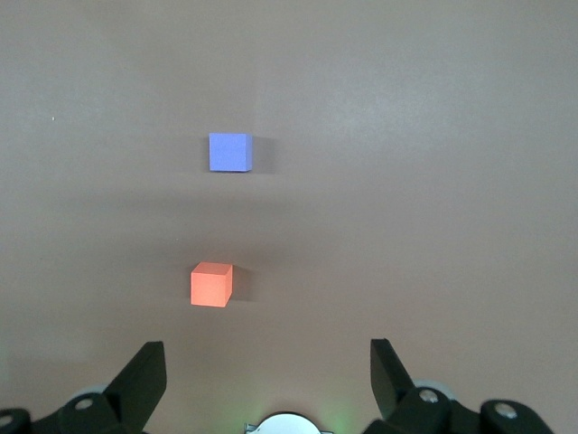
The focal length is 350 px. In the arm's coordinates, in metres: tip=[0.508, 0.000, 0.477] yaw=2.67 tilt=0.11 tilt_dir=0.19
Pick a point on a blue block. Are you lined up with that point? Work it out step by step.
Blue block: at (229, 148)
Where the gripper would land: (305, 203)
Error right in the picture ≈ -0.118 m
Error up in the picture ≈ 0.097 m
Picture right, in the arm's axes = (cos(yaw), sin(yaw)) = (cos(2.67), sin(2.67)) = (-0.891, 0.454)
Picture up, in the arm's axes = (-sin(yaw), cos(yaw)) = (-0.454, -0.891)
Move = error right * picture right + error up * picture up = -0.118 * (-0.891, 0.454) + 0.097 * (-0.454, -0.891) = (0.061, -0.140) m
Goal = tip + move = (0.508, 0.000) + (0.061, -0.140) = (0.569, -0.140) m
Length of the move = sqrt(0.061^2 + (-0.140)^2) = 0.153 m
Lined up (within 0.02 m)? 0.153 >= 0.02, so no
